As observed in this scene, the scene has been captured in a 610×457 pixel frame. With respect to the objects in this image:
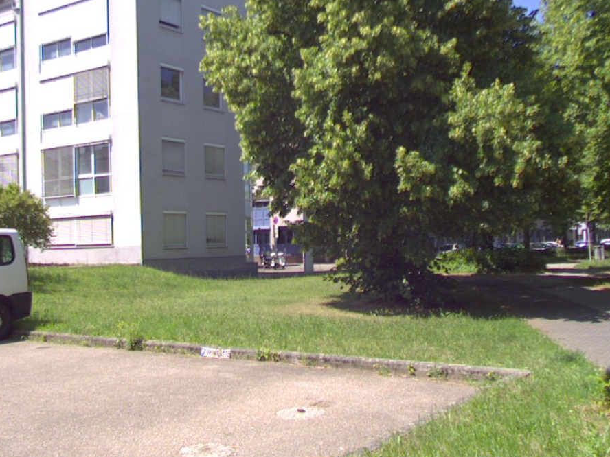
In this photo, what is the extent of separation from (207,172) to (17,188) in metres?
8.39

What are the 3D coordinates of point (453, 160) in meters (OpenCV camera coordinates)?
(2.82, -1.28, 13.60)

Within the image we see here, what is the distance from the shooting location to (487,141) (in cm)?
1237

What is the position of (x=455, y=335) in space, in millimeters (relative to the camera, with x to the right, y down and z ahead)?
(2088, 1464, 9948)

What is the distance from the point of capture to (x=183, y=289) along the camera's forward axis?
21126 millimetres

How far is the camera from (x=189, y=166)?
29.7 meters

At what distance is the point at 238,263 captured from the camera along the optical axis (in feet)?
106

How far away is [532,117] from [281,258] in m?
38.1

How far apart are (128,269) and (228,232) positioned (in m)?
7.76

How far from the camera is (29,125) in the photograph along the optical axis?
1200 inches

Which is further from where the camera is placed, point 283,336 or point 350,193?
point 350,193

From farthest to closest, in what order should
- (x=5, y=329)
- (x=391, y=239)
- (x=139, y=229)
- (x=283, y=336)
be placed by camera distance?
1. (x=139, y=229)
2. (x=391, y=239)
3. (x=5, y=329)
4. (x=283, y=336)

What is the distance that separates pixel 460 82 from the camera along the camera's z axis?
12850mm

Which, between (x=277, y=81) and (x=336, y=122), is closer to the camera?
(x=336, y=122)

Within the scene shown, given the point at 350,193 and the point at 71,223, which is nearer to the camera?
the point at 350,193

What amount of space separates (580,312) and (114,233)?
63.6 ft

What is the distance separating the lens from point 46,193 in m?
29.8

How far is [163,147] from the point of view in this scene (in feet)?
93.8

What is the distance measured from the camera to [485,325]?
10807mm

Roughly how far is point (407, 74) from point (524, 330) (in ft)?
17.8

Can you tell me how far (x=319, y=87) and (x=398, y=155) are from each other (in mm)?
1993

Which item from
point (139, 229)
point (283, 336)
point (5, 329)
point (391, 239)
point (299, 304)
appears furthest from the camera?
point (139, 229)

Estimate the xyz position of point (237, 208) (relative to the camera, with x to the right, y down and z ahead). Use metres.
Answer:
(-3.24, -0.90, 32.27)
